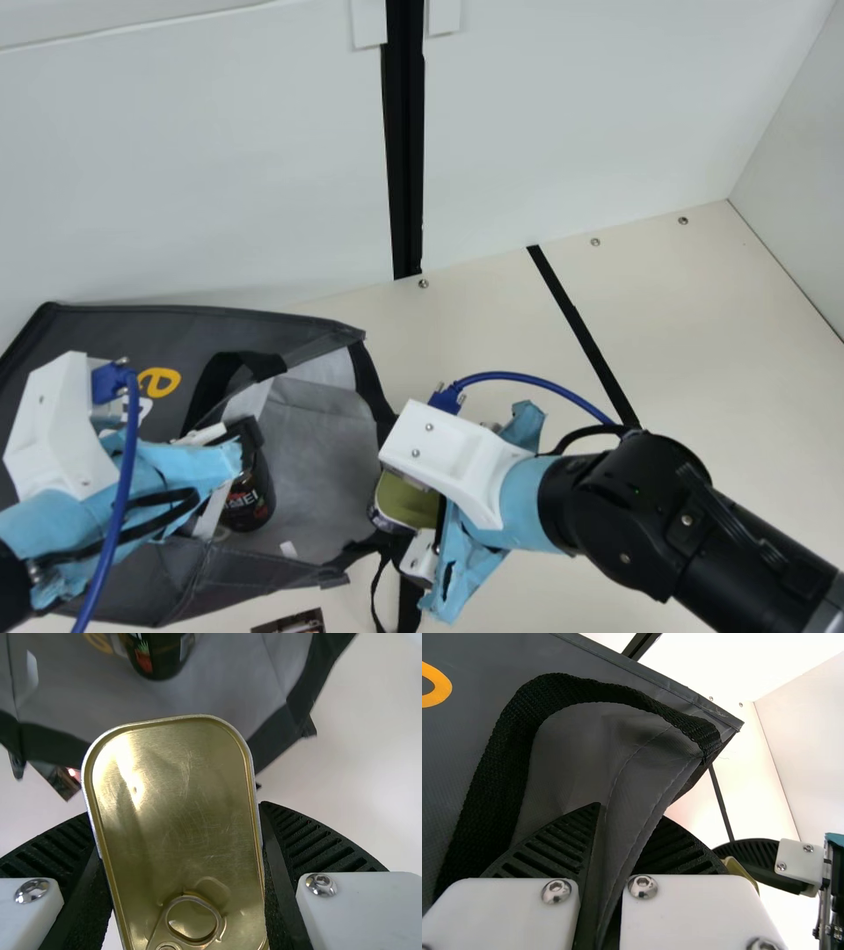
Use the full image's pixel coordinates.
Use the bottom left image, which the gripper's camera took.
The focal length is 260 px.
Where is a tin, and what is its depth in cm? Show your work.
Location: (178, 825)
Edge pixels: (97, 848), (259, 829)
Span in the image = √((259 - 97)² + (848 - 829)²) = 163 px
True span ≈ 5.4 cm
Depth = focal length × true span / span in the image = 260 × 5.4 / 163 = 8.6 cm
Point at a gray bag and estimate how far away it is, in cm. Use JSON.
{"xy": [231, 689], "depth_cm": 28.4}
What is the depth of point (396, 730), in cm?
30.8
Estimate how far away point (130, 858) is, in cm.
8.6
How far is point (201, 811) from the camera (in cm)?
8.8
